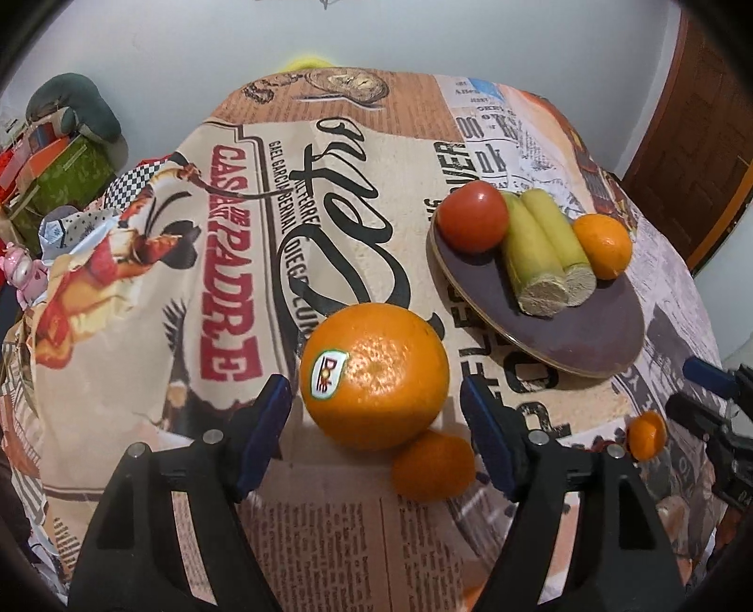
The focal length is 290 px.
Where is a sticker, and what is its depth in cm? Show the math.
Location: (328, 374)
Endpoints: (317, 399), (334, 349)
Span in the image = sqrt((334 - 317)^2 + (399 - 349)^2) = 53 px
Physical span ≈ 2.0 cm
Distance from the camera = focal length * physical span / span in the image = 290 * 2.0 / 53 = 10.9 cm
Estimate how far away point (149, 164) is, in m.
0.455
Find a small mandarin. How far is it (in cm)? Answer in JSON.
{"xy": [434, 463], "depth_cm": 10.1}
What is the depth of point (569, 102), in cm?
99.7
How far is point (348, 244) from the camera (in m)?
0.199
